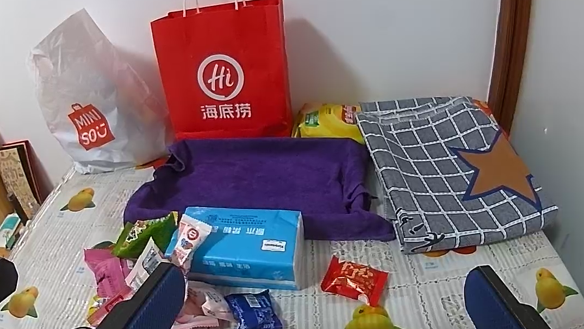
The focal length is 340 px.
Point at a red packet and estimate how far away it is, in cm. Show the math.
Pixel: (355, 280)
Opposite edges: (326, 272), (382, 290)
Size in pixels = √((382 - 326)² + (290 - 272)²) = 59 px
Physical size ≈ 6.8 cm
Distance = focal length × physical size / size in pixels = 340 × 6.8 / 59 = 39.2 cm
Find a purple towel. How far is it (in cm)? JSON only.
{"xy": [316, 177], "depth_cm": 54.8}
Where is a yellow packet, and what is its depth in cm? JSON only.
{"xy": [316, 121], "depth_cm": 62.3}
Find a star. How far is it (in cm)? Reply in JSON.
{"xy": [497, 165], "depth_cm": 50.9}
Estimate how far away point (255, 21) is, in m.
0.48
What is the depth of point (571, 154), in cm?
48.9
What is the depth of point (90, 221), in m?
0.46
